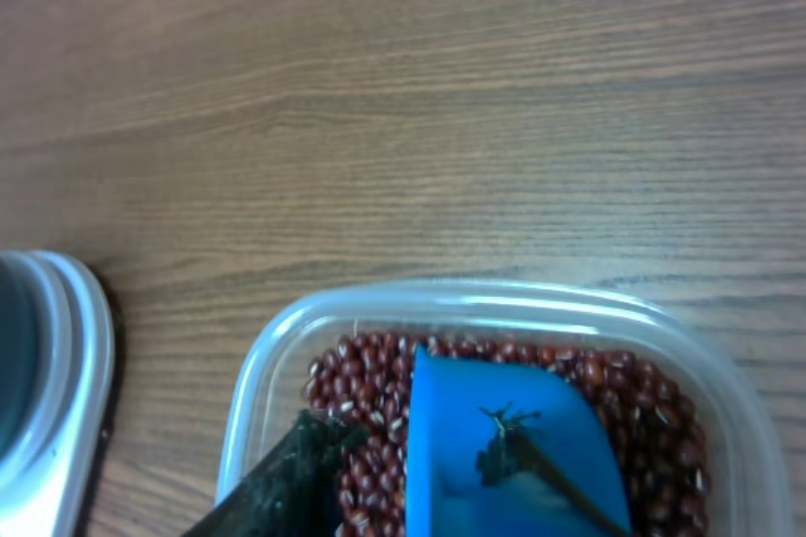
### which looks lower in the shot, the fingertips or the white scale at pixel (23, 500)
the white scale at pixel (23, 500)

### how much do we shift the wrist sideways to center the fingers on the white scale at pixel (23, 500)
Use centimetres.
22.1 centimetres to the left

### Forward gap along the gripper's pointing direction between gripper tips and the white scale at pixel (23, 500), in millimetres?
approximately 116 millimetres

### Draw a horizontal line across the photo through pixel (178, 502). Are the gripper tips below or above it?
above

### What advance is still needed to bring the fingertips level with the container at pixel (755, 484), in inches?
approximately 1.9 inches

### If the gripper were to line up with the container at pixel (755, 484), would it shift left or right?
right

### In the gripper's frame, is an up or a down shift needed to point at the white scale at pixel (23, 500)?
down

